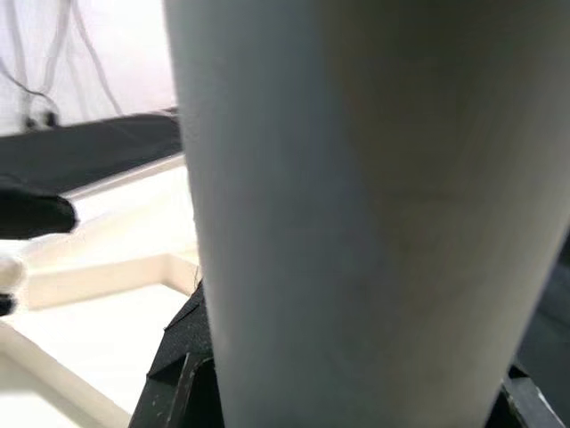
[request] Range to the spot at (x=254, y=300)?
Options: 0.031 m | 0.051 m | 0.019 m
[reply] 0.051 m
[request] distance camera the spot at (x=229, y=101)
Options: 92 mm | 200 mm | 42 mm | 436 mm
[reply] 42 mm
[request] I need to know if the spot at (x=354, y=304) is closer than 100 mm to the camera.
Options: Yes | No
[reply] Yes
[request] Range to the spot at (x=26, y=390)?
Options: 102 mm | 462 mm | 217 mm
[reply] 217 mm
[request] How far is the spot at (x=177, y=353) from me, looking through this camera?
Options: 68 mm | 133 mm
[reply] 68 mm
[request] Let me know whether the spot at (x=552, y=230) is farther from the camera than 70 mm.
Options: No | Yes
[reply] No
